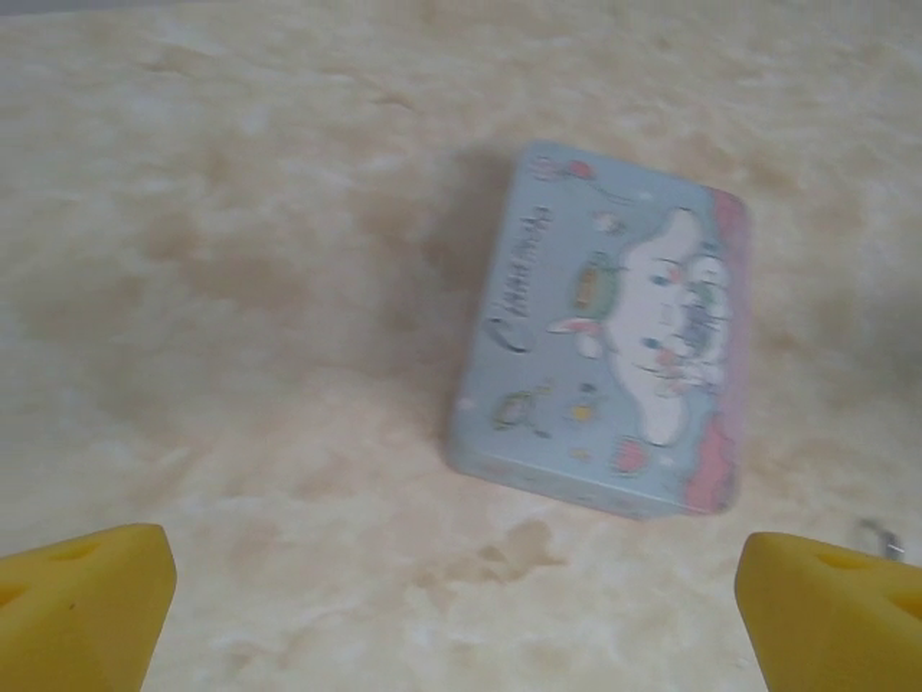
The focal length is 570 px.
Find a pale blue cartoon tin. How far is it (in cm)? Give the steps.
Location: (600, 400)
Edge pixels: (481, 301), (745, 369)
Apparent size = sqrt((745 - 481)**2 + (369 - 301)**2) = 273 px
True size ~ 13.0 cm
Depth = focal length * true size / apparent size = 570 * 13.0 / 273 = 27.1 cm
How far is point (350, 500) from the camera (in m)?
0.301
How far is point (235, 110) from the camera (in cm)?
38.4
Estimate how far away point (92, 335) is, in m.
0.319
